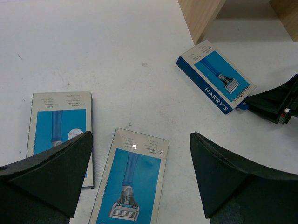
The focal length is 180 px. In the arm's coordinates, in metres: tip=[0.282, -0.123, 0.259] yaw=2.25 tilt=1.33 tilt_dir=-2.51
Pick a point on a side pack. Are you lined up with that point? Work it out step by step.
Side pack: at (61, 133)
Going straight down, the gripper lands at: (124, 170)
Offset right in the picture ≈ -0.123 m
Offset up in the picture ≈ 0.062 m
Picture right, in the arm's axes = (cos(yaw), sin(yaw)) = (cos(2.25), sin(2.25)) = (-0.628, 0.778)
Picture up, in the arm's axes = (-sin(yaw), cos(yaw)) = (-0.778, -0.628)
Move = offset right × picture right + offset up × picture up = -0.123 × (-0.628, 0.778) + 0.062 × (-0.778, -0.628) = (0.029, -0.135) m
Target = tip + move = (0.282, -0.123) + (0.029, -0.135) = (0.311, -0.258) m
Length of the move = √(0.029² + (-0.135)²) = 0.138 m
Lined up (within 0.02 m)? 0.138 ≥ 0.02, so no
